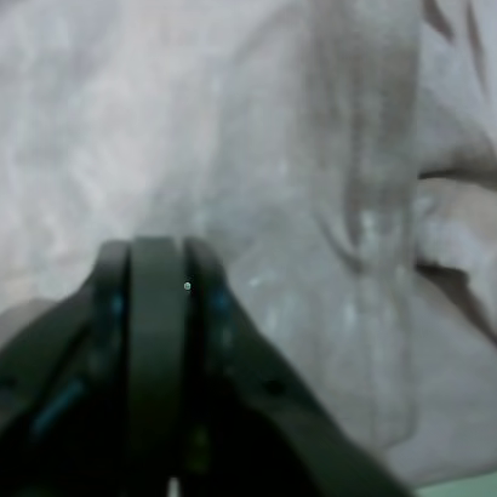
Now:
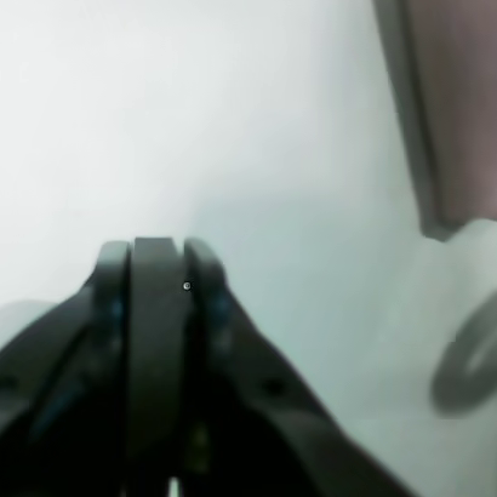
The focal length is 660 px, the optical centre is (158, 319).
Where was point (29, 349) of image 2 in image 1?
on the gripper
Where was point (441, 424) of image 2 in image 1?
out of view
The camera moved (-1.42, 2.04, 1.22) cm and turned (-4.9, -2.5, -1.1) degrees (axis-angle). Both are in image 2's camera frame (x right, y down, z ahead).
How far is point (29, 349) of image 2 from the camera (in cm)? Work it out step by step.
In image 1: it moves with the camera, so can't triangulate
Estimated depth ≈ 9.4 cm
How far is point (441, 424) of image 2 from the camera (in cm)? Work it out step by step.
In image 1: out of view, so can't triangulate
Estimated depth ≈ 26.1 cm
